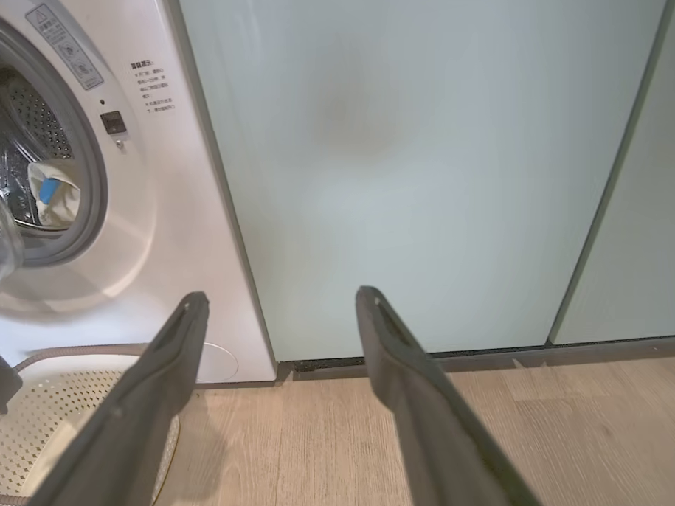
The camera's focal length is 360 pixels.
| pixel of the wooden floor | column 551, row 431 |
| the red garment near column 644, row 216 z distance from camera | red garment not found |
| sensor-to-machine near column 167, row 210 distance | 15.8 in |
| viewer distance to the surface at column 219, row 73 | 12.7 in |
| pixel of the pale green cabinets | column 403, row 136 |
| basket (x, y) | column 34, row 423 |
